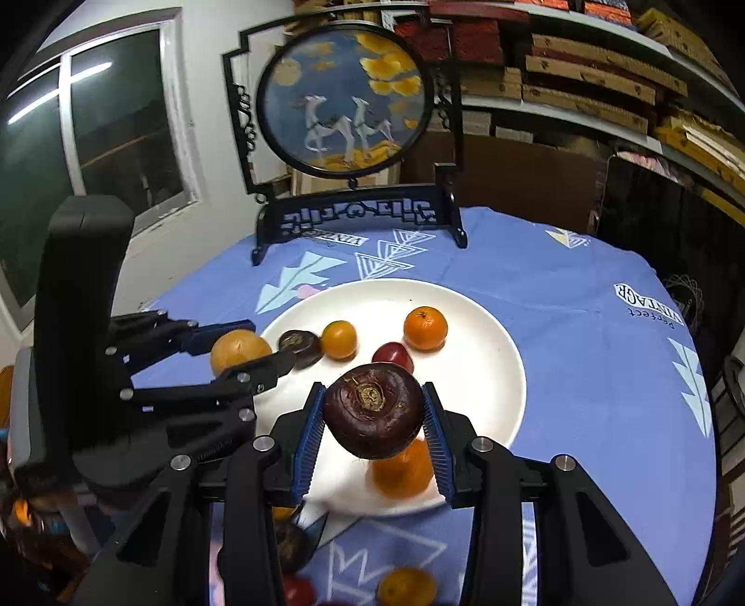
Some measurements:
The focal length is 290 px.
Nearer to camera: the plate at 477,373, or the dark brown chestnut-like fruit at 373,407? the dark brown chestnut-like fruit
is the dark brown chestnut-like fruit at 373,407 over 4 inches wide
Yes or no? no
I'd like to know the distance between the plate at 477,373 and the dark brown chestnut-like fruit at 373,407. 18.1 centimetres
